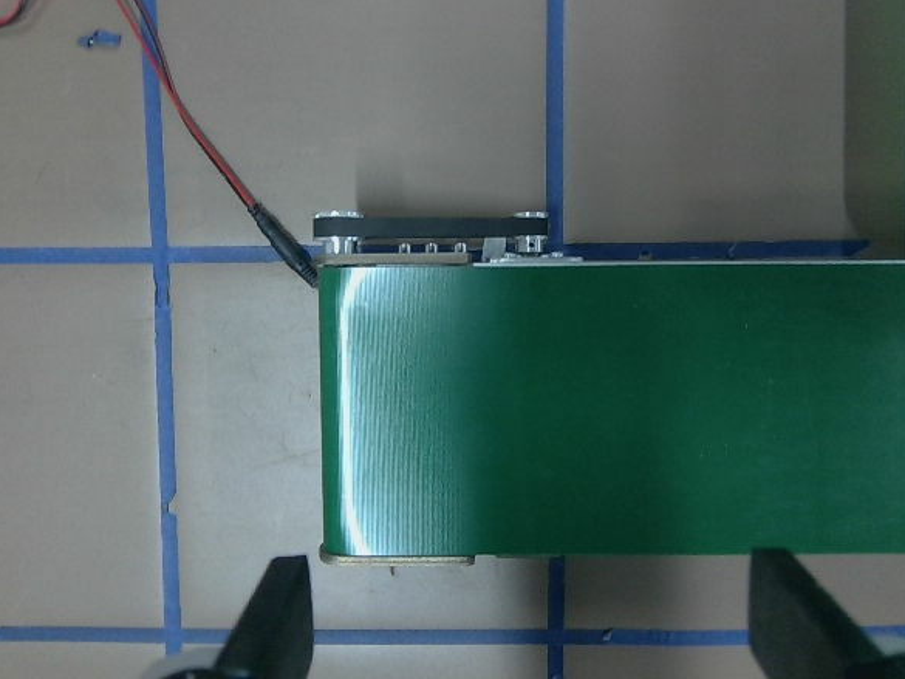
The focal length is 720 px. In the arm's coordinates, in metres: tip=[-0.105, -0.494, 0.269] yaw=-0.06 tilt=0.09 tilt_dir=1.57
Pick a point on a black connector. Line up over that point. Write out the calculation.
Black connector: pixel (283, 242)
Going straight down, the gripper lands at: (498, 414)
Offset right in the image ≈ -0.125 m
Offset up in the image ≈ 0.095 m
Image right, in the arm's axes = (cos(yaw), sin(yaw)) = (cos(-0.06), sin(-0.06)) = (0.998, -0.060)
Image up, in the arm's axes = (-sin(yaw), cos(yaw)) = (0.060, 0.998)
Move = offset right × image right + offset up × image up = -0.125 × (0.998, -0.060) + 0.095 × (0.060, 0.998) = (-0.119, 0.102) m
New position = tip + move = (-0.105, -0.494) + (-0.119, 0.102) = (-0.224, -0.392) m
Length of the move = √((-0.119)² + 0.102²) = 0.157 m
Lined up already (within 0.02 m)? 0.157 ≥ 0.02, so no
